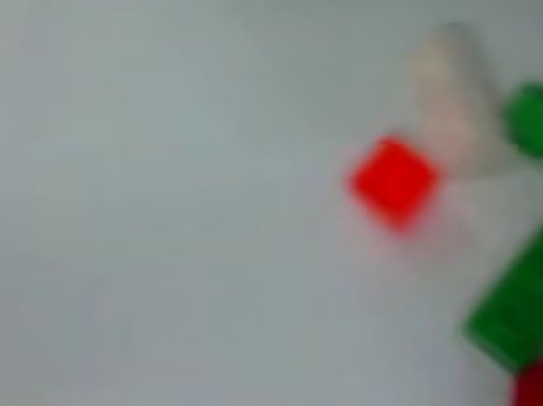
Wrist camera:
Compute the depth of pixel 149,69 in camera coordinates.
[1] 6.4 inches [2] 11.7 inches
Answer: [2]
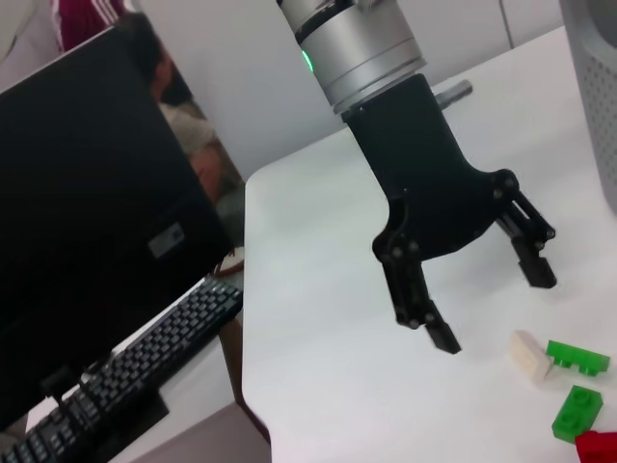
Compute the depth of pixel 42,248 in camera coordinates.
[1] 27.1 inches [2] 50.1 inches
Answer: [1]
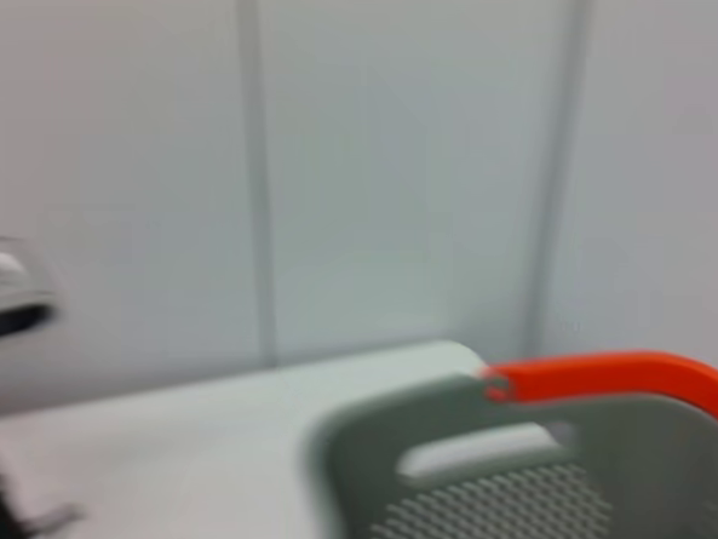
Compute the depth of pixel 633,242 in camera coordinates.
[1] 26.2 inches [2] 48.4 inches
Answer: [1]
